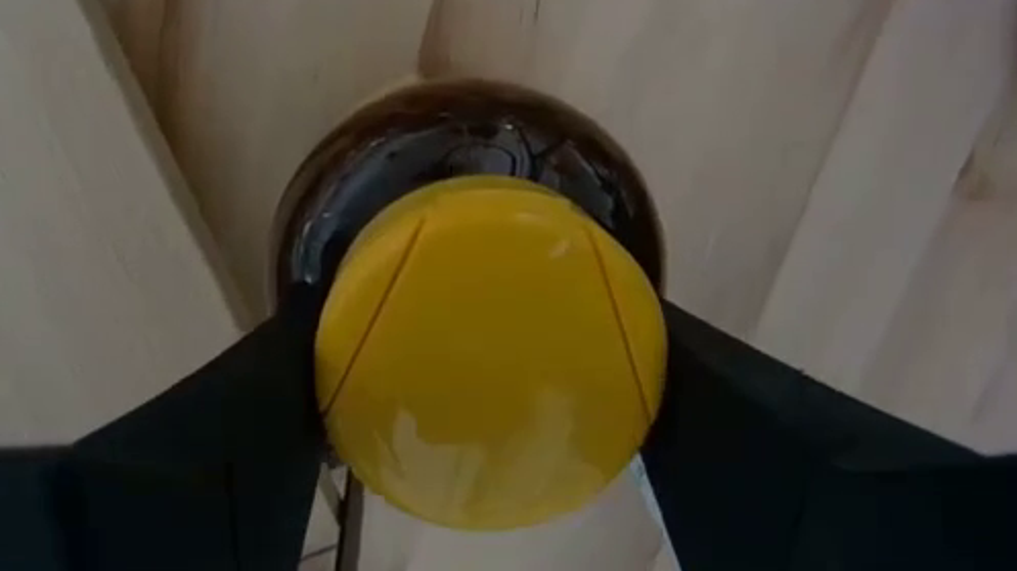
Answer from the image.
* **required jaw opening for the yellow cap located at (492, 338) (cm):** 4.4
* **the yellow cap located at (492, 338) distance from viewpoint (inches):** 3.2
